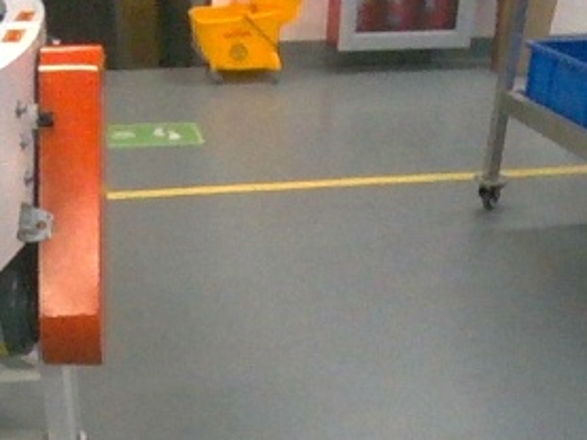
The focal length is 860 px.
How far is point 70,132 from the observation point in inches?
44.95

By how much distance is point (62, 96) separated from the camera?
1.141 m

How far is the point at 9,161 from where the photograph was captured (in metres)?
1.040

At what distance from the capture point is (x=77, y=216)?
1135 mm

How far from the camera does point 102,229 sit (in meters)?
1.130

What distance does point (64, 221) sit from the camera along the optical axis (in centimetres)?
113.3
